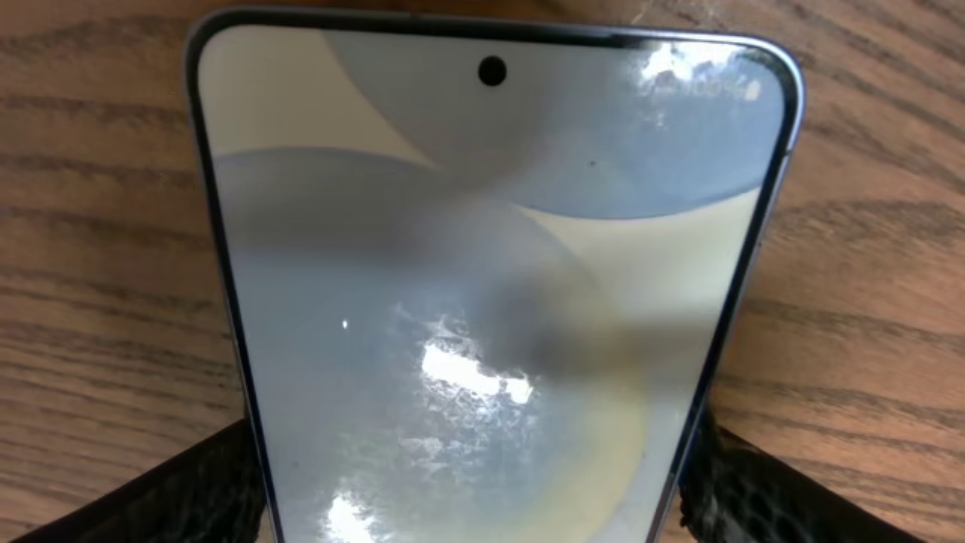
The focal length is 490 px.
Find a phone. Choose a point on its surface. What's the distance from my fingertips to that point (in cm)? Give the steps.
Where the fingertips would meet: at (479, 445), depth: about 9.5 cm
Phone: at (490, 183), depth: about 6.2 cm
Ahead = object depth - fingertip depth = 6.2 - 9.5 = -3.3 cm
Right of the fingertips: about 0.2 cm
Down from the fingertips: about -4.5 cm
Total distance = sqrt(ahead^2 + right^2 + down^2) = sqrt((-3.3)^2 + 0.2^2 + (-4.5)^2) = 5.6 cm
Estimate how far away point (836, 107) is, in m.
0.067
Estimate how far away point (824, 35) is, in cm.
6.4
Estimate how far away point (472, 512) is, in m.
0.090
